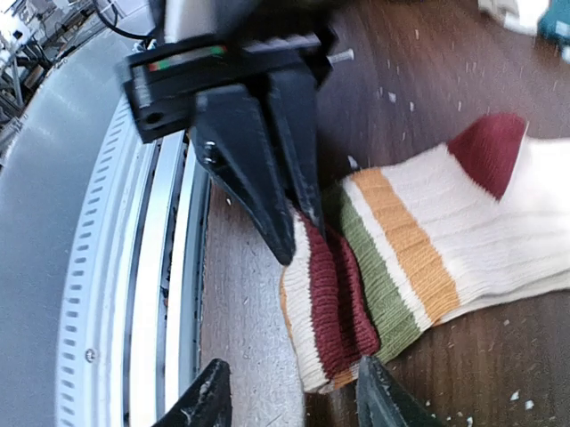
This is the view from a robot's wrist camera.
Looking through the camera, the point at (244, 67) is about eleven centimetres away.
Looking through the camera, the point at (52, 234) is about twenty-four centimetres away.
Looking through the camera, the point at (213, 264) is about seventeen centimetres away.
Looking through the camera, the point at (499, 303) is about eleven centimetres away.
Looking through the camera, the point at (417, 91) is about eighteen centimetres away.
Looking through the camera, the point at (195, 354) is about fifteen centimetres away.
